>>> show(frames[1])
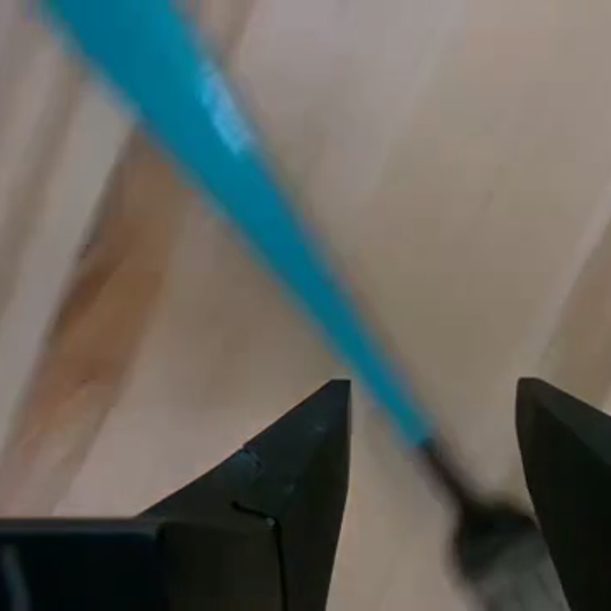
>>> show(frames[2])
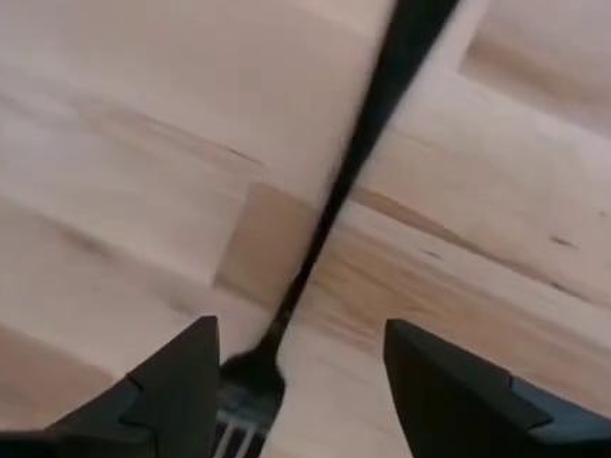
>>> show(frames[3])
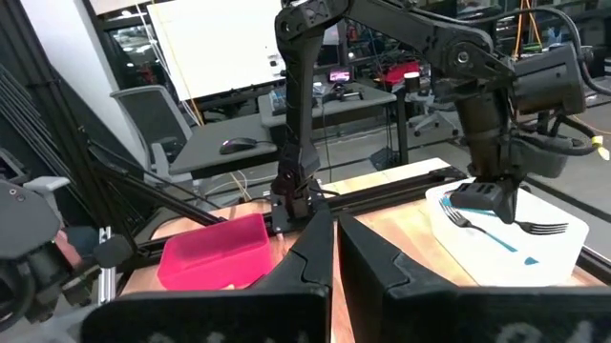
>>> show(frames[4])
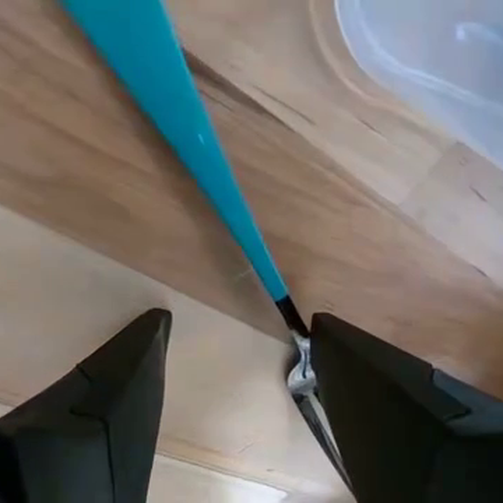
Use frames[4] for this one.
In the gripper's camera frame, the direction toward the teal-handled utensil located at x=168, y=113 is up.
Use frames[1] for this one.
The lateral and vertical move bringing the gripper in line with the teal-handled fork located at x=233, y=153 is 1.5in left and 1.9in up.
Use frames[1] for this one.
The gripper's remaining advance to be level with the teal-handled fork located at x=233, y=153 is 0.4in.
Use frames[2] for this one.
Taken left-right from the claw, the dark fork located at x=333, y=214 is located 0.4in right.
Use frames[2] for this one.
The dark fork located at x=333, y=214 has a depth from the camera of 5.9in.
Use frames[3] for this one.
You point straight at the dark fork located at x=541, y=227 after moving 12.1in right and 6.6in down.
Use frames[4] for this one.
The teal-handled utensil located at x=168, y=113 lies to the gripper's left.
